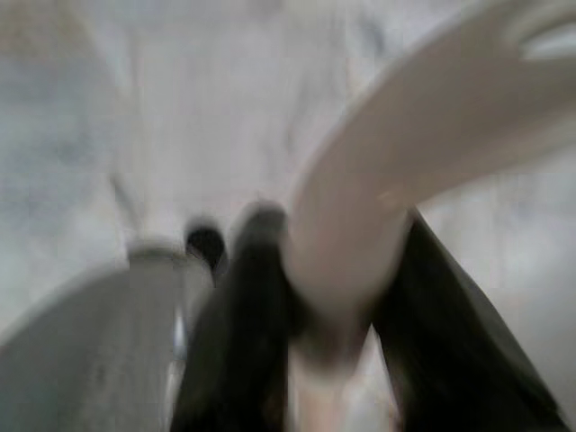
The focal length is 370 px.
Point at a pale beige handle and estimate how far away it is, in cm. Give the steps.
Pixel: (464, 110)
Edges: (283, 260), (538, 61)
Span in pixels = sqrt((538 - 283)^2 + (260 - 61)^2) = 323 px
Real span ≈ 5.5 cm
Distance = focal length * real span / span in pixels = 370 * 5.5 / 323 = 6.3 cm
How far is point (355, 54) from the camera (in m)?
0.625
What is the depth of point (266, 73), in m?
0.622
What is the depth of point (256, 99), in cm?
62.4
